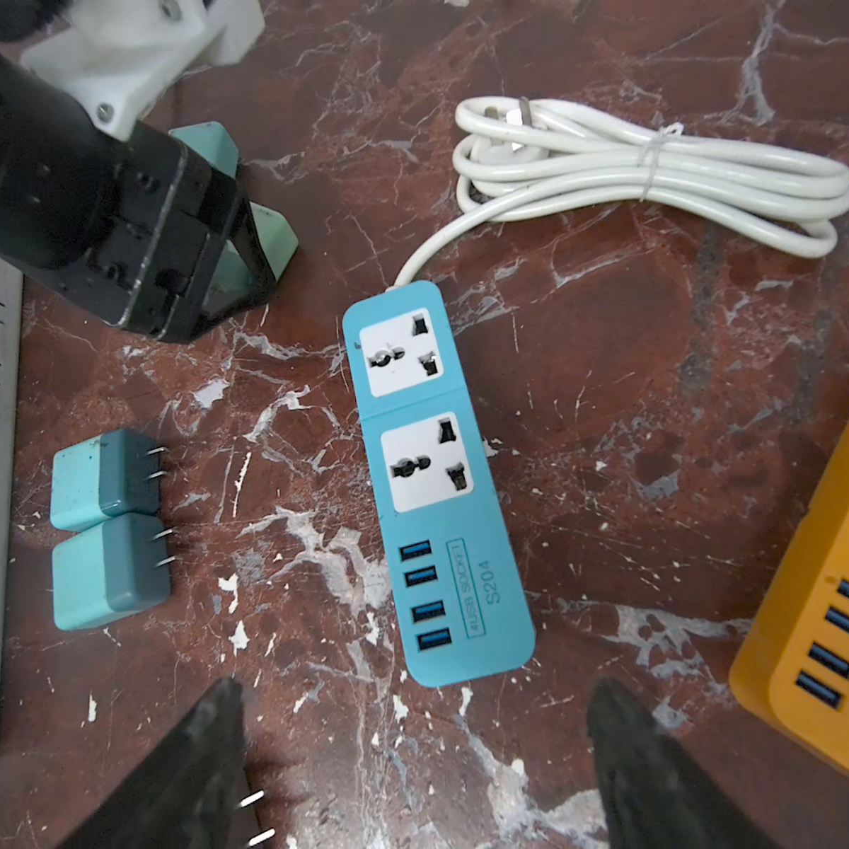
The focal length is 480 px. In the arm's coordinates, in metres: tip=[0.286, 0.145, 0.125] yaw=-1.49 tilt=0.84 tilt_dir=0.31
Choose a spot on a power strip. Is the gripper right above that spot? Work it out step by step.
Power strip: pixel (468, 634)
Going straight down, the gripper lands at: (471, 661)
Offset right in the picture ≈ 0.000 m
Offset up in the picture ≈ 0.009 m
Picture right, in the arm's axes = (cos(yaw), sin(yaw)) = (cos(-1.49), sin(-1.49)) = (0.081, -0.997)
Picture up, in the arm's axes = (-sin(yaw), cos(yaw)) = (0.997, 0.081)
Move = offset right × picture right + offset up × picture up = 0.000 × (0.081, -0.997) + 0.009 × (0.997, 0.081) = (0.009, 0.001) m
Goal = tip + move = (0.286, 0.145) + (0.009, 0.001) = (0.295, 0.146) m
Distance to move = √(0.009² + 0.001²) = 0.009 m
Lined up (within 0.02 m)? 0.009 < 0.02, so yes
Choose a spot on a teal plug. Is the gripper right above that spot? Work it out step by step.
Teal plug: pixel (110, 567)
Going straight down, the gripper lands at: (471, 661)
Offset right in the picture ≈ -0.169 m
Offset up in the picture ≈ 0.033 m
Picture right, in the arm's axes = (cos(yaw), sin(yaw)) = (cos(-1.49), sin(-1.49)) = (0.081, -0.997)
Picture up, in the arm's axes = (-sin(yaw), cos(yaw)) = (0.997, 0.081)
Move = offset right × picture right + offset up × picture up = -0.169 × (0.081, -0.997) + 0.033 × (0.997, 0.081) = (0.019, 0.171) m
Goal = tip + move = (0.286, 0.145) + (0.019, 0.171) = (0.305, 0.316) m
Distance to move = √(0.019² + 0.171²) = 0.172 m
Lined up (within 0.02 m)? 0.172 ≥ 0.02, so no
